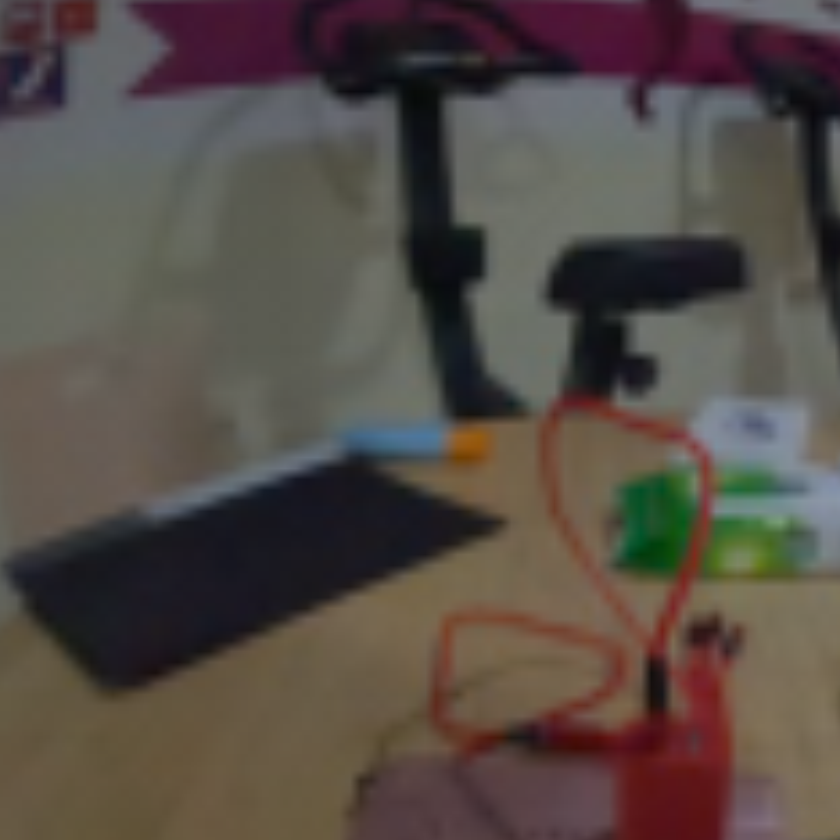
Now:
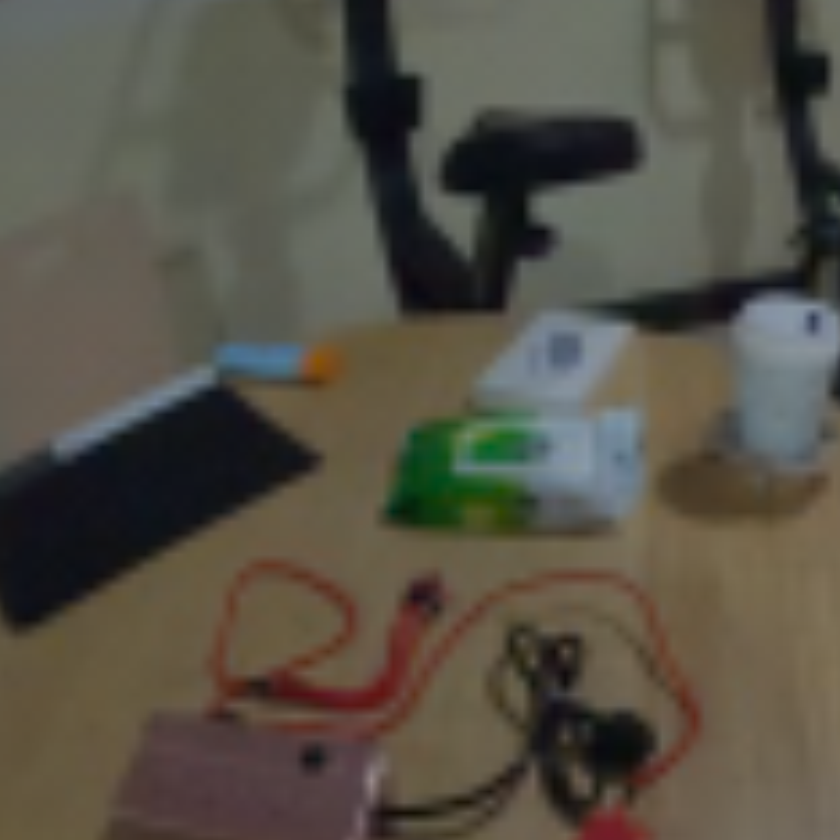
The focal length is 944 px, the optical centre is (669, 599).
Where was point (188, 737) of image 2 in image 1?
[442, 793]
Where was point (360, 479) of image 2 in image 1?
[563, 536]
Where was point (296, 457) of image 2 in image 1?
[465, 522]
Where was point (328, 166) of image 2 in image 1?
[369, 340]
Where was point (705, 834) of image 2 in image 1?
out of view
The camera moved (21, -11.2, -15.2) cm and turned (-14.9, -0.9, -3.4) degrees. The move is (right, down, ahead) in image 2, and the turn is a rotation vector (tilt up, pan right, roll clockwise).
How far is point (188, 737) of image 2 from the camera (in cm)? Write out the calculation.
Match in image 1: (442, 793)
Lens distortion: too large to triangulate
Estimated depth ≈ 51.3 cm
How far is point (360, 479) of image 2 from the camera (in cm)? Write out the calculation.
Match in image 1: (563, 536)
Lens distortion: too large to triangulate
Estimated depth ≈ 78.1 cm
